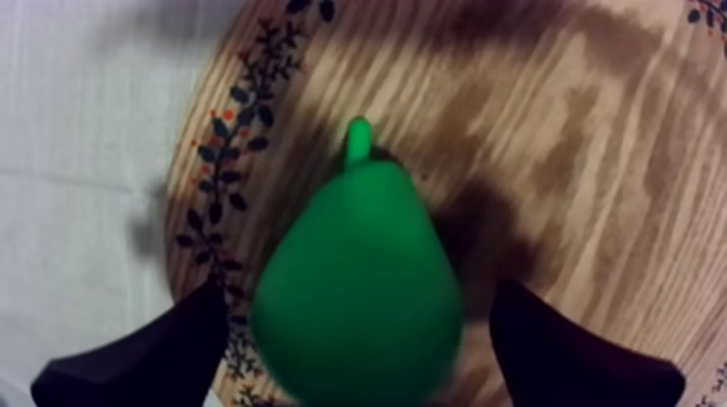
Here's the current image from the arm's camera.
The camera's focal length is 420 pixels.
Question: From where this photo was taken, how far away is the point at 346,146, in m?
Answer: 0.143 m

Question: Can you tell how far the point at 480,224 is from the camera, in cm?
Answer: 15.2 cm

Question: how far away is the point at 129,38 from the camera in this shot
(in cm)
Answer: 13.9 cm

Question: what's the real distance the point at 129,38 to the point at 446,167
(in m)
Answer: 0.135 m

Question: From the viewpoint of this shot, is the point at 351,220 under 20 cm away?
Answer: yes

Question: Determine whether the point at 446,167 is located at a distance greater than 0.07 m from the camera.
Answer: yes

